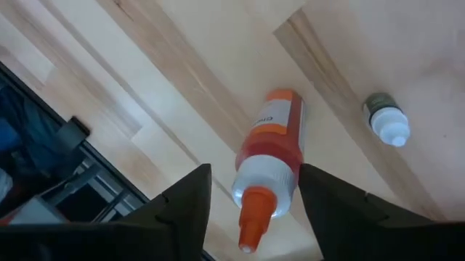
Input: In the real world, how wide is the white cap (cm)?
Output: 2.3
Input: Report the depth value at the white cap. Use cm.
Output: 13.3
Input: Measure the orange food coloring bottle at pixel column 270, row 156 to the white cap at pixel column 384, row 120, straight line. Use cm.
Output: 8.0
